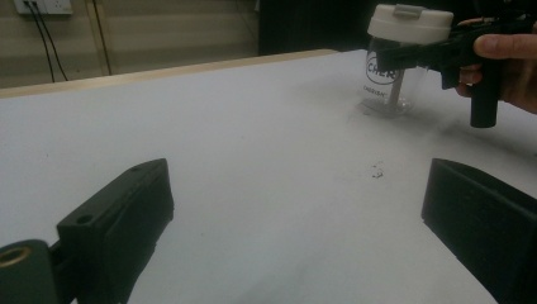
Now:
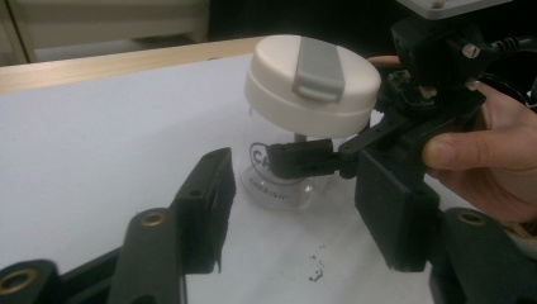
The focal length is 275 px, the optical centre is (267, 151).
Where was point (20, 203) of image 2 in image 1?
[169, 129]
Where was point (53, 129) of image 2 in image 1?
[176, 97]
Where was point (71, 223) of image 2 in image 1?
[201, 139]
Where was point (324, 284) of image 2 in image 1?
[384, 180]
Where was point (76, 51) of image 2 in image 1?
hidden
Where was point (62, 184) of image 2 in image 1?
[190, 122]
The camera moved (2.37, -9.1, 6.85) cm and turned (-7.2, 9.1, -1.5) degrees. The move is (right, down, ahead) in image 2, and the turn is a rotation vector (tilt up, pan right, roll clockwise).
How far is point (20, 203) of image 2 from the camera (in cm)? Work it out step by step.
Same point in image 1: (169, 129)
Lens distortion: small
Corrected for the turn = (169, 129) rotated by (7.2, -9.1, 1.5) degrees = (115, 87)
Parallax in y = 87 - 203 = -116 px
Pixels from centre = 87 - 151 = -64 px
Depth = (focal length · move down - pixels from centre · move ahead) / parallax = (275 · (-9.1) - (-64) · 6.85) / (-116) = (-2502.5 - (-438.4)) / (-116) = -2064.1 / (-116) = 17.8 cm
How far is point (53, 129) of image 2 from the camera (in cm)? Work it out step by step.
Same point in image 1: (176, 97)
Lens distortion: small
Corrected for the turn = (176, 97) rotated by (7.2, -9.1, 1.5) degrees = (122, 51)
Parallax in y = 51 - 129 = -78 px
Pixels from centre = 51 - 151 = -100 px
Depth = (focal length · move down - pixels from centre · move ahead) / parallax = (275 · (-9.1) - (-100) · 6.85) / (-78) = (-2502.5 - (-685)) / (-78) = -1817.5 / (-78) = 23.3 cm
